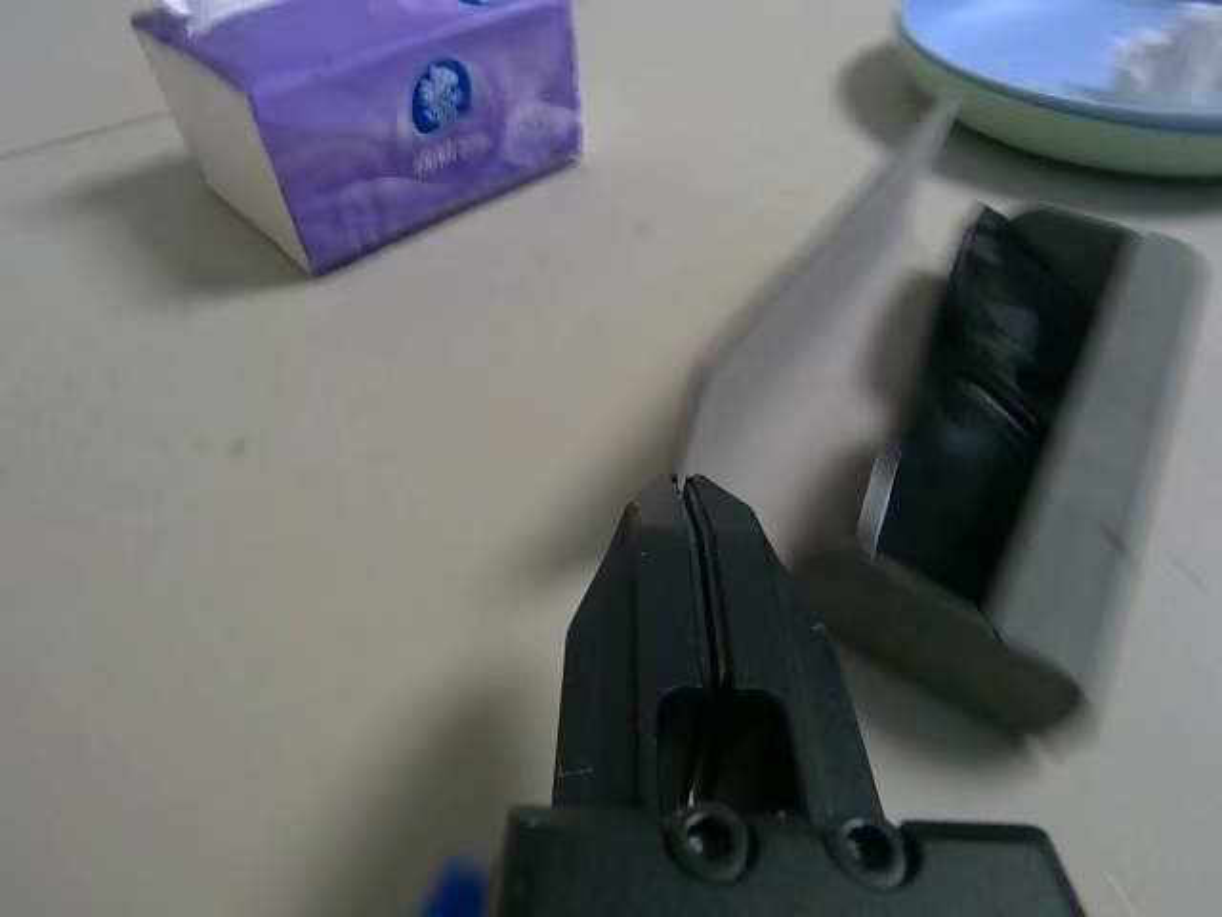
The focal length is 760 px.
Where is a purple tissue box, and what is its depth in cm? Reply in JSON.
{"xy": [365, 115], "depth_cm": 22.7}
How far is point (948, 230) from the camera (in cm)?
26.5
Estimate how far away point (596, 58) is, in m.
0.366
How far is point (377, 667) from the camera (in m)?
0.161
